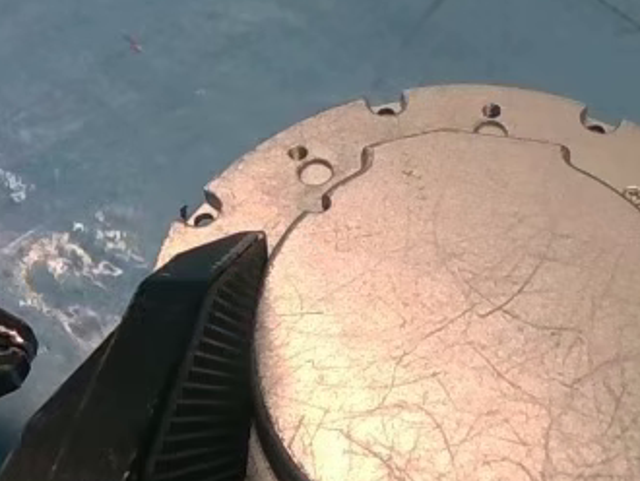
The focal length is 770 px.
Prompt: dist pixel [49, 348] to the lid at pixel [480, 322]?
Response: 8.8 centimeters

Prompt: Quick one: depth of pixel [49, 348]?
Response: 14.7 centimeters

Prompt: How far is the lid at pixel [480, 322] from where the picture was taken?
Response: 9.3 centimeters

